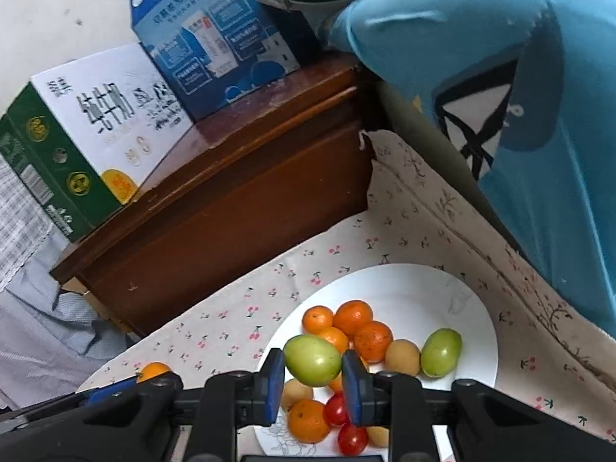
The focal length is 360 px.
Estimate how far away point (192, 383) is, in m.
0.371
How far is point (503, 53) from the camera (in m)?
0.109
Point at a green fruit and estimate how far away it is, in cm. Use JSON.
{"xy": [312, 360], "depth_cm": 14.0}
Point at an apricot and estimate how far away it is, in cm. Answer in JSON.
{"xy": [402, 357], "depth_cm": 24.7}
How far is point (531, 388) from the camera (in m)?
0.200
